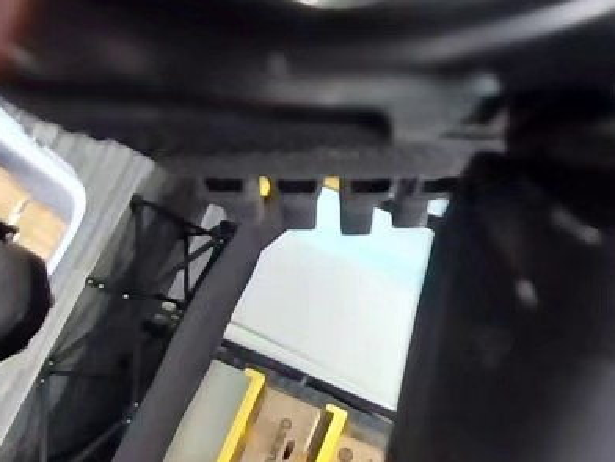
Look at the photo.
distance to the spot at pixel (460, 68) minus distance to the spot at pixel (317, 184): -48 mm.
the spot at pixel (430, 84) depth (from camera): 50 mm.
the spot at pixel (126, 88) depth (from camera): 52 mm.
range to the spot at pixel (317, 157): 65 mm.
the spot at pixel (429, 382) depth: 61 mm.
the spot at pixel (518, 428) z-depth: 51 mm.
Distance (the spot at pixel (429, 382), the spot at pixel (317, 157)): 34 mm.
